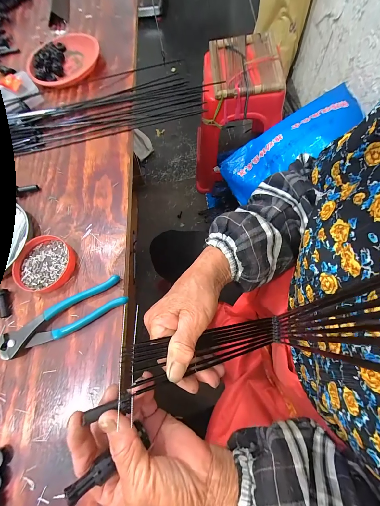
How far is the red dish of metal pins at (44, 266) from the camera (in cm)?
31.0
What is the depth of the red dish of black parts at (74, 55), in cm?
46.1
